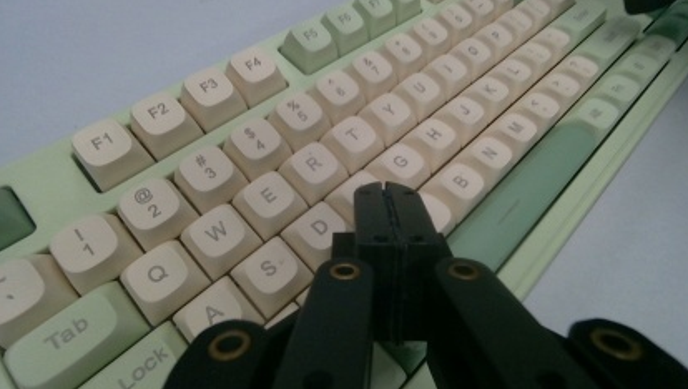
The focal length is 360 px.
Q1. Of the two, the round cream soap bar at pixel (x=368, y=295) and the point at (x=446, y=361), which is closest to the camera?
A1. I don't see a round cream soap bar.

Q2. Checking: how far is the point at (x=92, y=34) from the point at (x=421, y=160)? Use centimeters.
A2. Straight line: 19.4 centimetres.

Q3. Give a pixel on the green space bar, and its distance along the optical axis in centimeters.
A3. (x=525, y=196), 12.4 centimetres

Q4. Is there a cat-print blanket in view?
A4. no

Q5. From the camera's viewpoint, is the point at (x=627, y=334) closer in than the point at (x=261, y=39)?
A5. yes

